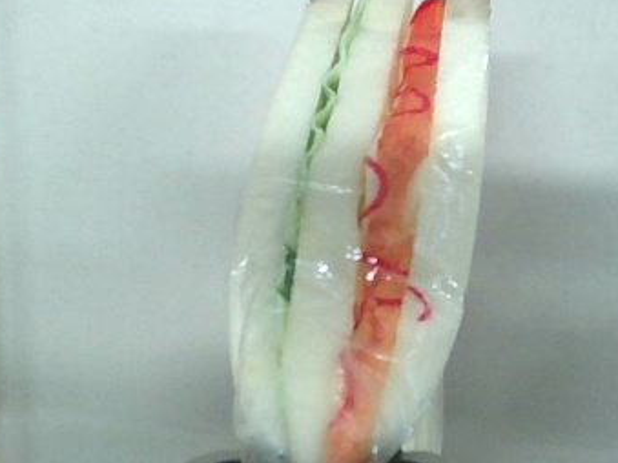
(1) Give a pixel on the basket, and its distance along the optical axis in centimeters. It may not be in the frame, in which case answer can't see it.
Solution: can't see it
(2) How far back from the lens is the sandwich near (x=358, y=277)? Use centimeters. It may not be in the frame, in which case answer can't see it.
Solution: 13.0
